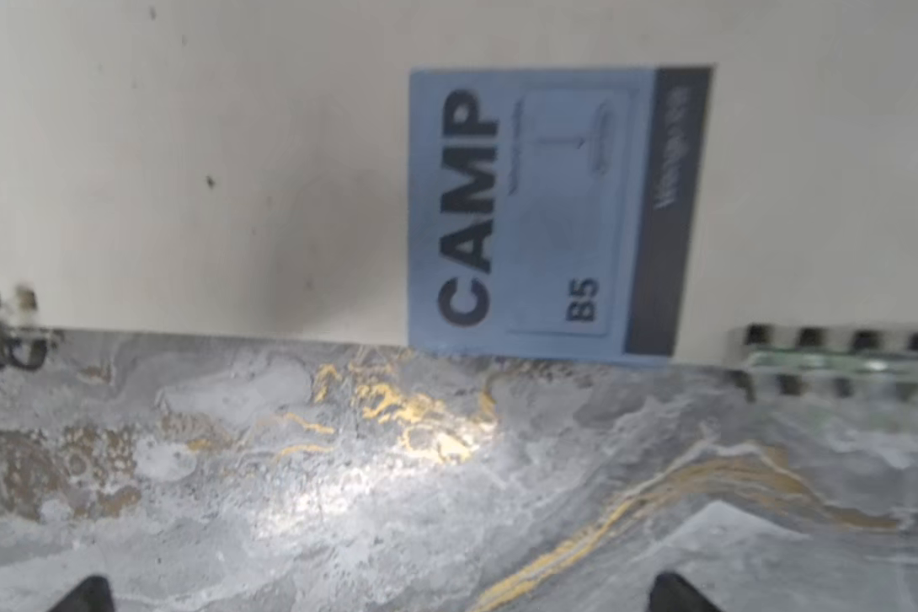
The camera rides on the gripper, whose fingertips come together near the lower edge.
What is the lateral distance, with direction, from the gripper tips to the large CAMP notebook seen at <548, 74>? Use a full sentence.
Answer:
The side offset from the fingertips to the large CAMP notebook seen at <548, 74> works out to 3.2 centimeters right.
Would a 10 centimeters advance of the TCP along its approach vector fall short of the large CAMP notebook seen at <548, 74>?
Answer:
no
As the gripper's camera sees it, which way, up or down, to aim at the large CAMP notebook seen at <548, 74>? Use a full sentence.
Answer:
To face the large CAMP notebook seen at <548, 74> head-on, the arm should shift in its camera frame up.
